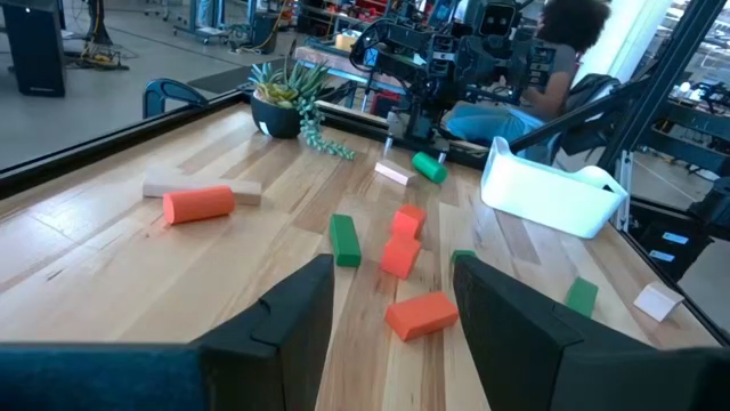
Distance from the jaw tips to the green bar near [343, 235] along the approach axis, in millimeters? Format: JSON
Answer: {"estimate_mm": 258}
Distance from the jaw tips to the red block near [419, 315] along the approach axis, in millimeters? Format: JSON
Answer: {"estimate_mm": 164}
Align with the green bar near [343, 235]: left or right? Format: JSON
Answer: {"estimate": "left"}
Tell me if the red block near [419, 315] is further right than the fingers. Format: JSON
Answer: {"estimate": true}
